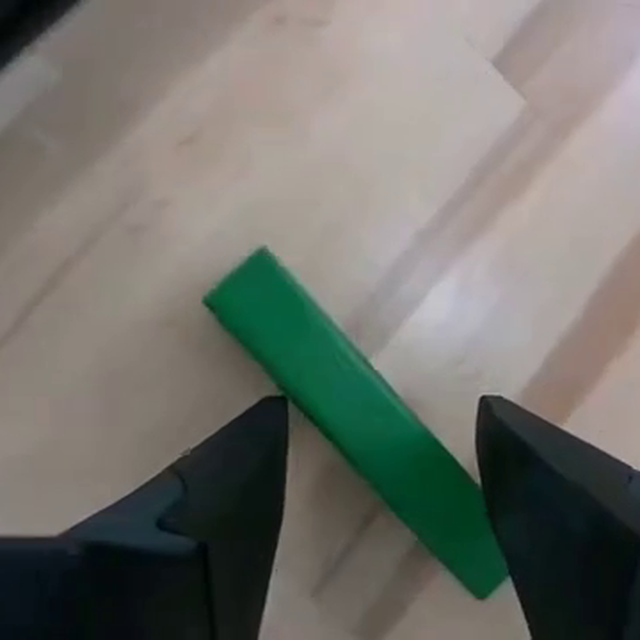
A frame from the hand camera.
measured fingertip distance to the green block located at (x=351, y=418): 7mm.
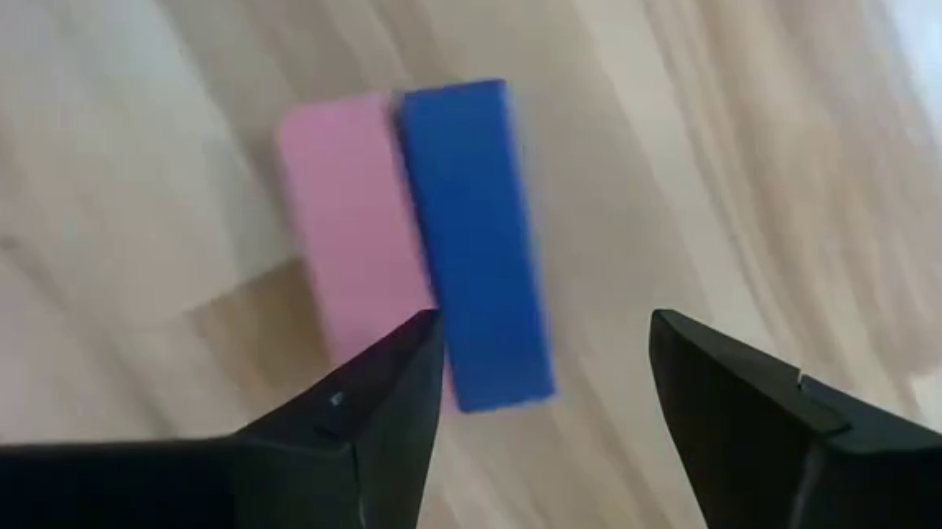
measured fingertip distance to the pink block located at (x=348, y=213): 51mm.
